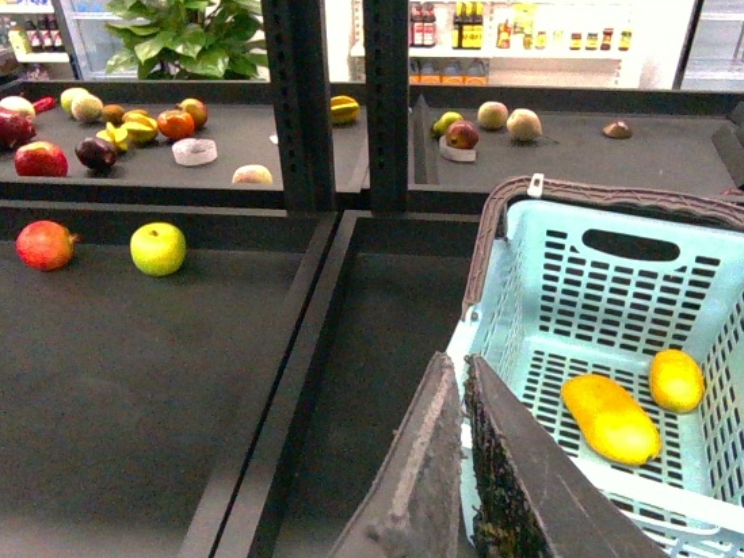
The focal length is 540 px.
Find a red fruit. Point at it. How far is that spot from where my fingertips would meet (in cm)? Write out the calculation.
Where the fingertips would meet: at (449, 370), depth ≈ 10.2 cm
Red fruit: at (45, 244), depth ≈ 85.5 cm
Ahead = object depth − fingertip depth = 85.5 − 10.2 = 75.3 cm
Right of the fingertips ≈ -57.7 cm
Down from the fingertips ≈ -4.1 cm
Distance = √(ahead² + right² + down²) = √(75.3² + (-57.7)² + (-4.1)²) = 95.0 cm
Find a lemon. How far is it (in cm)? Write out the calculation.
Pixel: (675, 379)
Edge pixels: (676, 350), (676, 412)
Size in the image = 412 − 350 = 62 px
Actual size ≈ 7.1 cm
Distance = focal length × actual size ÷ size in the image = 540 × 7.1 ÷ 62 = 61.8 cm
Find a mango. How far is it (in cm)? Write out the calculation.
Pixel: (609, 419)
Edge pixels: (577, 375), (643, 463)
Size in the image = √((643 − 577)² + (463 − 375)²) = 110 px
Actual size ≈ 10.7 cm
Distance = focal length × actual size ÷ size in the image = 540 × 10.7 ÷ 110 = 52.5 cm
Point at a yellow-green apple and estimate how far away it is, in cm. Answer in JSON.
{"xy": [160, 247], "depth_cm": 83.9}
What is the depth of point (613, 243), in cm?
62.5
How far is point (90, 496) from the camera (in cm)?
53.5
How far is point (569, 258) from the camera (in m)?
0.65
